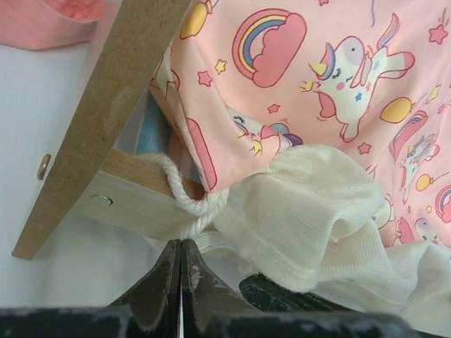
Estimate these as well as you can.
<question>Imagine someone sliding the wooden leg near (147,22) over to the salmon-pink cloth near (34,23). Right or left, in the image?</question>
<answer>left</answer>
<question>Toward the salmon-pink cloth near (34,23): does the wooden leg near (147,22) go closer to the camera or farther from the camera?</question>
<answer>farther</answer>
